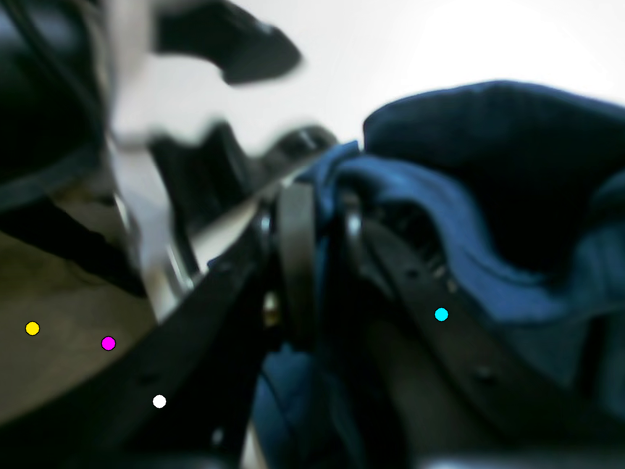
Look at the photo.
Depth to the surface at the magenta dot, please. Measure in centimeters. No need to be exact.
about 115 cm
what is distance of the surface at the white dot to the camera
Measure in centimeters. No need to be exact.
about 5 cm
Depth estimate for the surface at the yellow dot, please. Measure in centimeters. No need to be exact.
about 123 cm
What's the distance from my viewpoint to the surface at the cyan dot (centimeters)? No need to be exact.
about 7 cm
